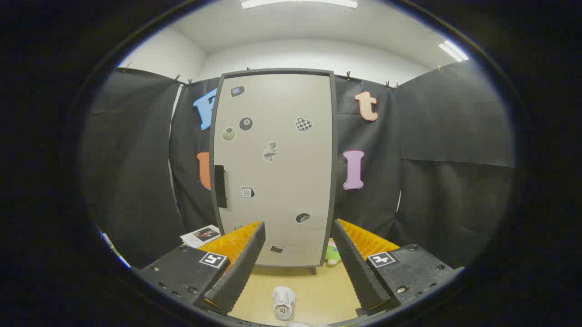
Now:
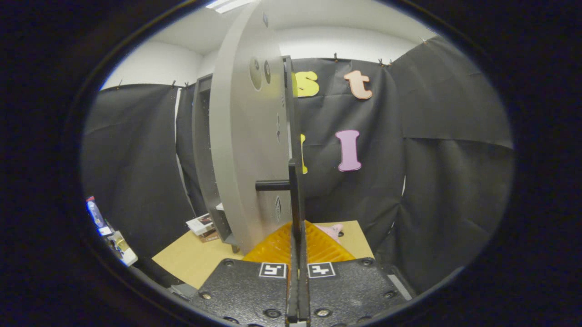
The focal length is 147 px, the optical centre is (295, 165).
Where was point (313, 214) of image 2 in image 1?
hidden
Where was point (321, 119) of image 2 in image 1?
hidden
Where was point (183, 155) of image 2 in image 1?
[176, 159]
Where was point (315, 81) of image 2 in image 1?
hidden
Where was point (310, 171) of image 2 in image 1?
hidden
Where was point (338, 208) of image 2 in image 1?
hidden
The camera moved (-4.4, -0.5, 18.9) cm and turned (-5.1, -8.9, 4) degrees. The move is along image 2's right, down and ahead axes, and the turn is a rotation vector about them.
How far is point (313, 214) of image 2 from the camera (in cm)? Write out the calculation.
In image 1: hidden, so can't triangulate
Depth by eye: about 103.1 cm
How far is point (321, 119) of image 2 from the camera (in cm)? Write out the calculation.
In image 1: hidden, so can't triangulate
Depth by eye: about 91.7 cm
